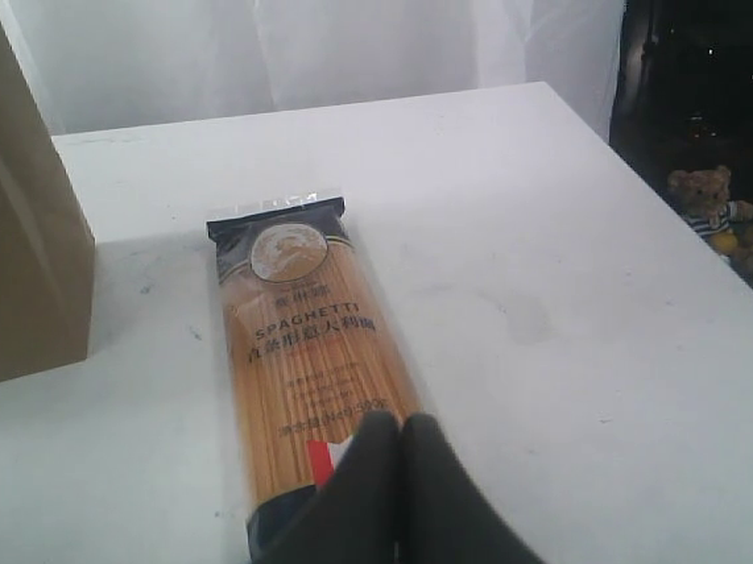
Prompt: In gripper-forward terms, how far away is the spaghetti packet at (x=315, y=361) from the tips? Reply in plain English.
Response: The axial distance from the jaws to the spaghetti packet at (x=315, y=361) is 19.9 centimetres.

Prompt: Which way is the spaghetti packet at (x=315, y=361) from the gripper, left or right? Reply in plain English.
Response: With the gripper as reference, the spaghetti packet at (x=315, y=361) sits to the left.

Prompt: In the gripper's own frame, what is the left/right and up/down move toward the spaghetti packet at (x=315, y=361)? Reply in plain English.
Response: To line the gripper up with the spaghetti packet at (x=315, y=361) in its own frame, it should move 4.1 centimetres left and 8.0 centimetres down.

